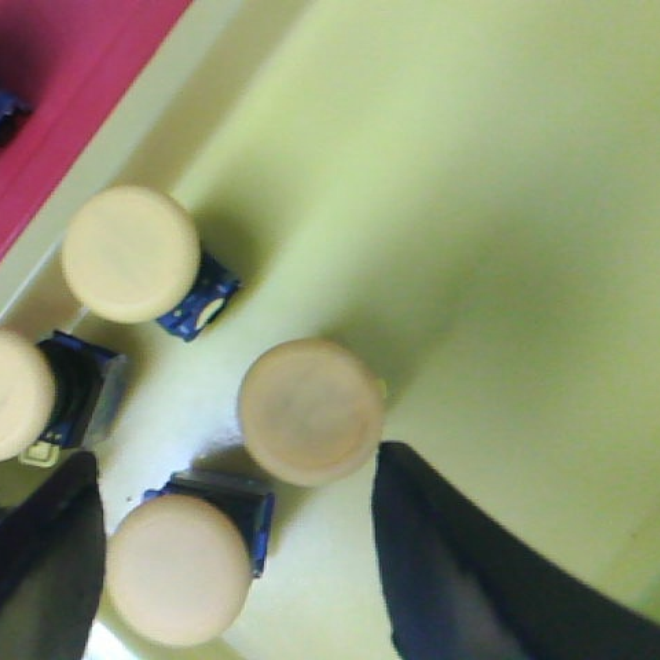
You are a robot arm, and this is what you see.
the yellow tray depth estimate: 0.24 m
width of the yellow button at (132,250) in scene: 0.04 m
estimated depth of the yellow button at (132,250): 0.18 m
